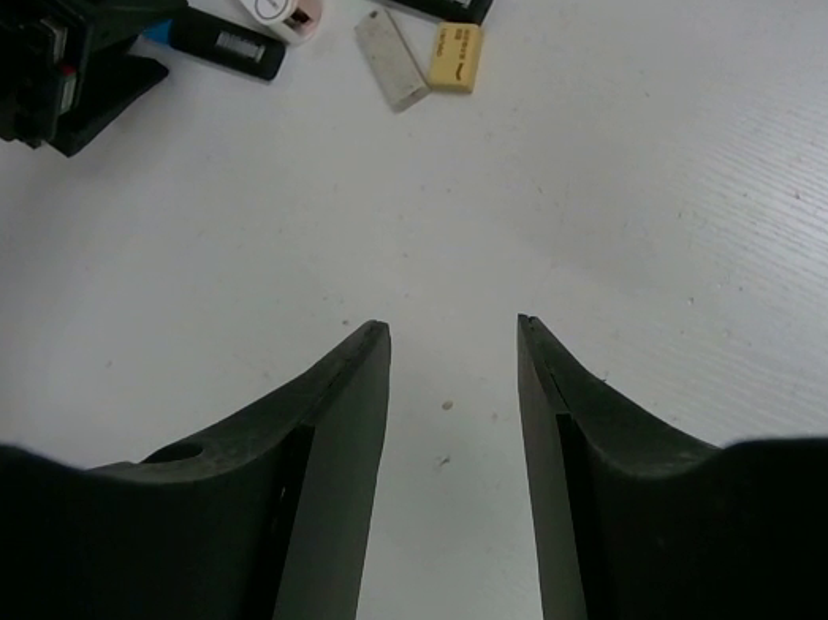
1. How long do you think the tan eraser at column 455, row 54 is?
0.034 m
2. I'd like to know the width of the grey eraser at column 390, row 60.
0.024 m
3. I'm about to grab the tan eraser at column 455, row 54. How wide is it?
0.024 m
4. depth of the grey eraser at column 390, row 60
0.326 m
